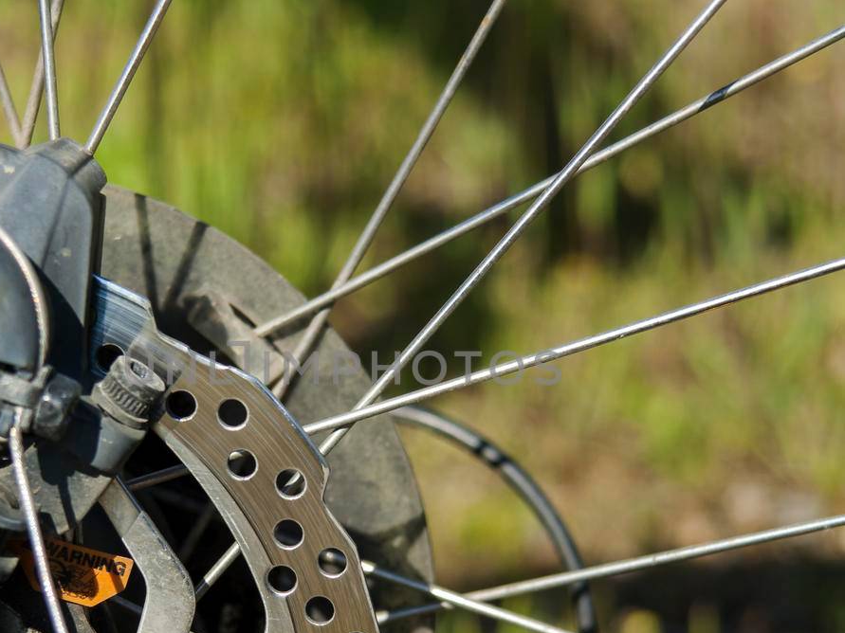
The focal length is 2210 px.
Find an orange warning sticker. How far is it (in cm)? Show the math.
Pixel: (79, 571)
Edges: (20, 559), (128, 580)
Span in pixels = sqrt((128 - 20)**2 + (580 - 559)**2) = 110 px
Actual span ~ 2.1 cm
Distance from the camera = focal length * actual span / span in pixels = 2210 * 2.1 / 110 = 42.2 cm
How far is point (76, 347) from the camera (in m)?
0.404
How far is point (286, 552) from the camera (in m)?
0.414
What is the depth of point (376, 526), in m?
0.474
